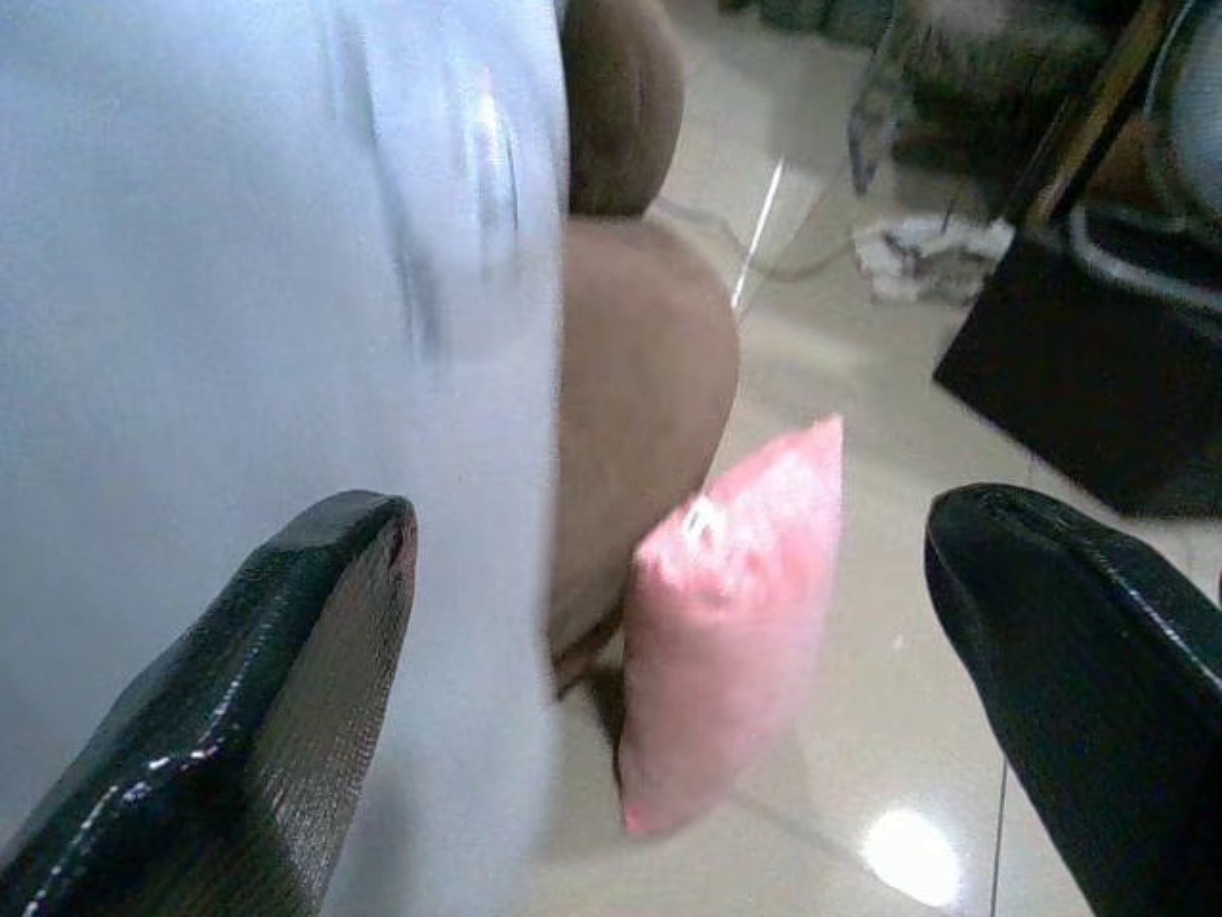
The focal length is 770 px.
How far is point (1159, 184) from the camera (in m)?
1.053
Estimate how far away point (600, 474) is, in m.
0.606
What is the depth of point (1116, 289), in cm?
109.7
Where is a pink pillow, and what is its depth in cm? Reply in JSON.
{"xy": [736, 610], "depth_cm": 61.2}
